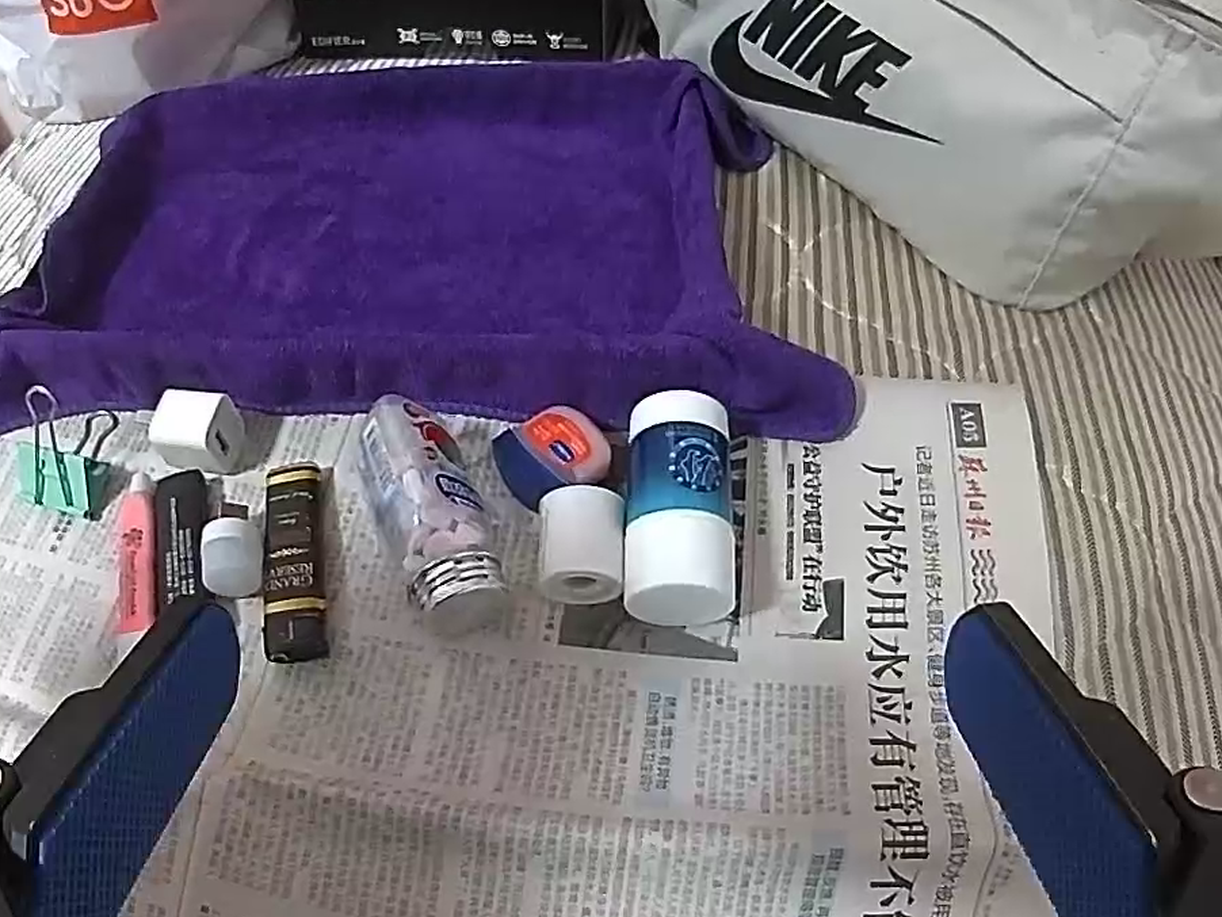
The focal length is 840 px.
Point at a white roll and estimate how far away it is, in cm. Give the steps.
Position in the image: (579, 518)
Endpoints: (581, 485), (581, 604)
Apparent size = 604 - 485 = 119 px
True size ≈ 4.0 cm
Depth = focal length × true size / apparent size = 840 × 4.0 / 119 = 28.2 cm
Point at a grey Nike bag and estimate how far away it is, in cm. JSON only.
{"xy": [963, 10], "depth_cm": 30.7}
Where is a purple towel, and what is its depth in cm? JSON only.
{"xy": [489, 243], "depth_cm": 39.2}
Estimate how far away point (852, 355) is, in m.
0.35
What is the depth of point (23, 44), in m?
0.46
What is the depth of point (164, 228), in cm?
41.2
